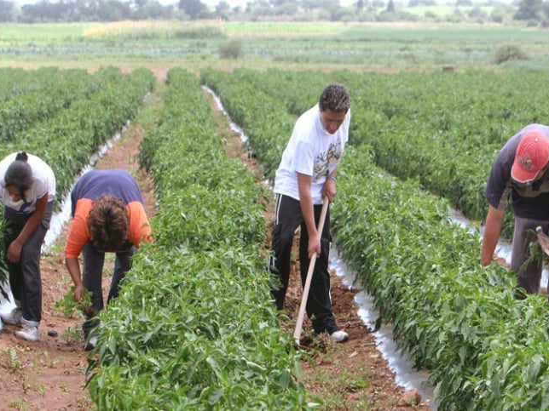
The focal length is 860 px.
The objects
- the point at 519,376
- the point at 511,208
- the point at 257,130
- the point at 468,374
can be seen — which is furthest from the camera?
the point at 257,130

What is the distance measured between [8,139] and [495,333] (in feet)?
51.3

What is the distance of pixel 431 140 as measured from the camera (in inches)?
608

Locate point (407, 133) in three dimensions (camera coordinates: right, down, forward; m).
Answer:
(2.49, -1.36, 16.15)

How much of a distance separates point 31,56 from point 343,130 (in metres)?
64.4

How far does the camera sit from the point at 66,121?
680 inches

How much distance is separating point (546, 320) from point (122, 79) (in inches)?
1295

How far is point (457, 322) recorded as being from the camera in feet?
17.0

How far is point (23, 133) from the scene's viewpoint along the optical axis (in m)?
15.4

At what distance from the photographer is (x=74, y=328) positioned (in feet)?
25.4

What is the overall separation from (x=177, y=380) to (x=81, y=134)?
39.5 feet

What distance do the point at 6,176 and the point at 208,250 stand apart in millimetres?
1663

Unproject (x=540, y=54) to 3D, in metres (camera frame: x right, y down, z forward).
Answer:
(23.06, -13.14, 74.14)

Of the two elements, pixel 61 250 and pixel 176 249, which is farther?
pixel 61 250

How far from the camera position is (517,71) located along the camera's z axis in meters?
45.6

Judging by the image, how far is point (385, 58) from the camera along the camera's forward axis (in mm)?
67056

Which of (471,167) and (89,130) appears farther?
(89,130)

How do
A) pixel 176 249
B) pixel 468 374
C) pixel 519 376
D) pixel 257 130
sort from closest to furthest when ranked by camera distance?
pixel 519 376 < pixel 468 374 < pixel 176 249 < pixel 257 130

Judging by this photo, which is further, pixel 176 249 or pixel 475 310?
pixel 176 249

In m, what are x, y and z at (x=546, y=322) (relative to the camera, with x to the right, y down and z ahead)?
(1.60, 0.69, 5.03)

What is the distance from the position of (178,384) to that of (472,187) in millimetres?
7826

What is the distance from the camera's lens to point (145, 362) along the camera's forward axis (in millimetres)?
4561

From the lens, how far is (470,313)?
16.8ft
